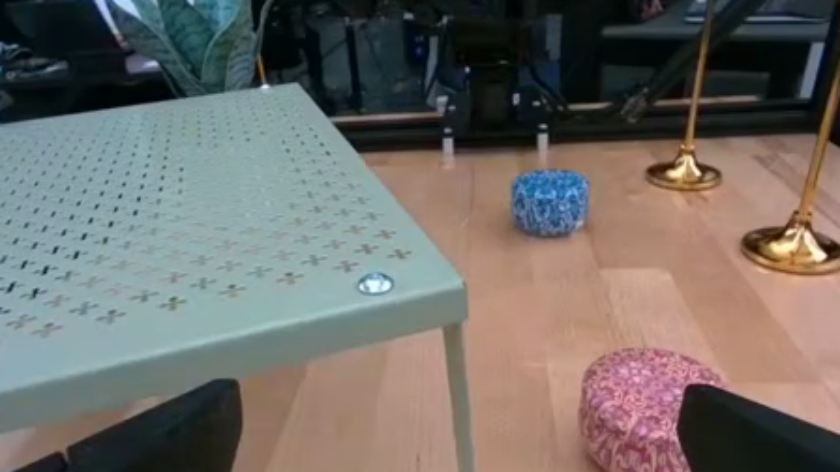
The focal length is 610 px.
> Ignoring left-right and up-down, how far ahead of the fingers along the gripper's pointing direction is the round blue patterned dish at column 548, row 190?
15.5 inches
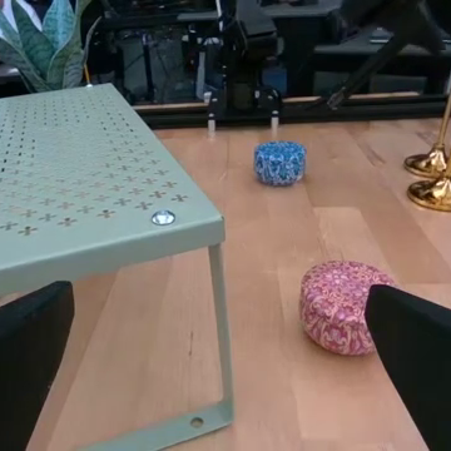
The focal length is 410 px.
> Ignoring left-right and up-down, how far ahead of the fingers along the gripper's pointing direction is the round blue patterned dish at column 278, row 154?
15.5 inches
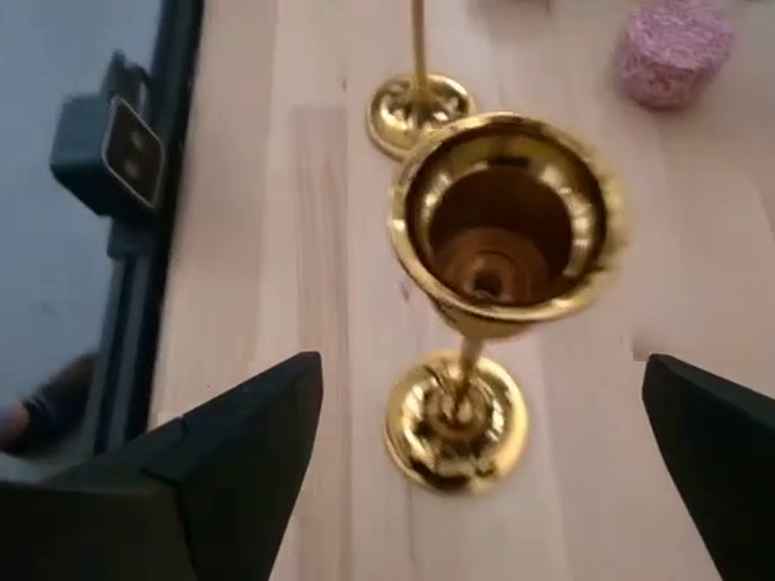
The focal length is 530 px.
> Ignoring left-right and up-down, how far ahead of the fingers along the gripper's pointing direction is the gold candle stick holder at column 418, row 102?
9.2 inches
